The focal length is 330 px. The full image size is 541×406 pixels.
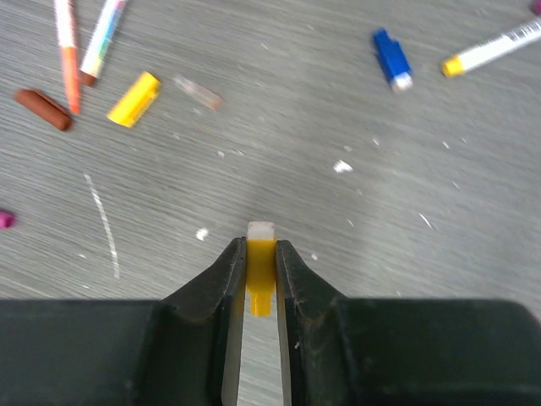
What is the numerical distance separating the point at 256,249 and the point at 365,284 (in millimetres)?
116

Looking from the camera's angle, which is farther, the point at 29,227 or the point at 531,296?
the point at 29,227

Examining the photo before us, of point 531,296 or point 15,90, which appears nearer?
point 531,296

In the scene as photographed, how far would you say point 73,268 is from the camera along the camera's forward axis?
0.24m

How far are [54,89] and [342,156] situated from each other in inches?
8.43

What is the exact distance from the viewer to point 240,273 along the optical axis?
0.10m

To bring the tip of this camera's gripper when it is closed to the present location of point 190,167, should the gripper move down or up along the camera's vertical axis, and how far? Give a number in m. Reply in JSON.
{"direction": "up", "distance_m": 0.046}

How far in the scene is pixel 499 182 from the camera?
211 millimetres

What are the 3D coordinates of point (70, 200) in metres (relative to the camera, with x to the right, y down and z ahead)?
(-0.144, -0.004, 0.243)

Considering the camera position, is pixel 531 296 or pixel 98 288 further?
pixel 98 288

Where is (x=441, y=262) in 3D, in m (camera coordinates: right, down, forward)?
(0.116, 0.037, 0.217)

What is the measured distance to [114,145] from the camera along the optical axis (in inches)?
9.37

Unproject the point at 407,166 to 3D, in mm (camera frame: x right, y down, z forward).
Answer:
(93, -27, 217)

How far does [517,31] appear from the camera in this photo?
0.20 meters

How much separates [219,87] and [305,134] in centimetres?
6.8

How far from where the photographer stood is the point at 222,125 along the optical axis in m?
0.23

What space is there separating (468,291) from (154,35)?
10.86 inches

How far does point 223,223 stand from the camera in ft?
0.76

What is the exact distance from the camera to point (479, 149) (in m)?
0.21

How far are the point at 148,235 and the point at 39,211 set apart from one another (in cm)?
8.8

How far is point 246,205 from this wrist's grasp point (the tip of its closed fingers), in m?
0.08

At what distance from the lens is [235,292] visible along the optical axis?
0.289 feet

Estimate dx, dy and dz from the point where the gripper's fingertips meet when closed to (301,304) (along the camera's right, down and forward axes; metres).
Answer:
(0.010, 0.005, -0.073)

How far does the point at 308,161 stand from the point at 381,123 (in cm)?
5.4

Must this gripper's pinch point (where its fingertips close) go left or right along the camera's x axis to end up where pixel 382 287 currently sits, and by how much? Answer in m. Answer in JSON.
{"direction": "right", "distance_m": 0.080}
